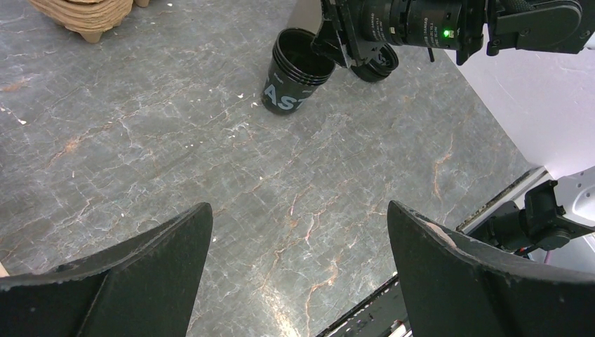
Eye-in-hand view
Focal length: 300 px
- If I'm looking through this camera, how far away is pixel (502, 115)? In cm, please.
- 74.7 centimetres
- Is pixel (375, 277) more in the foreground than pixel (557, 100)?
- yes
- Please tell me the depth of pixel (155, 293) as seen from the camera. In cm, please.
- 9.1 centimetres
